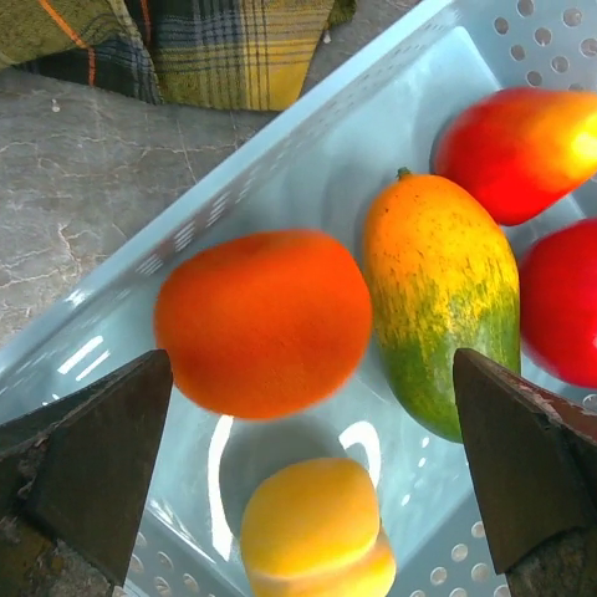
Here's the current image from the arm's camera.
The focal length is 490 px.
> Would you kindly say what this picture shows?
Several colourful fruit-like objects sit in a pale blue plastic basket, with dark gripper fingers reaching in from the lower edge.
> Give me the width of the blurry orange at (263, 321), please.
0.067m
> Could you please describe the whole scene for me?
A pale blue basket with small holes in its sides holds red, orange, yellow and green fruit-like objects. It rests on a grey, veined surface, with a plaid cloth lying nearby at the top left. Two dark gripper fingers are visible at the lower left and right.
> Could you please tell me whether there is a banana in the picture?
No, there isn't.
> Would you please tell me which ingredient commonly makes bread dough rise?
Yeast
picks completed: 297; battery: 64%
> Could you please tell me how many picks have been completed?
297 picks
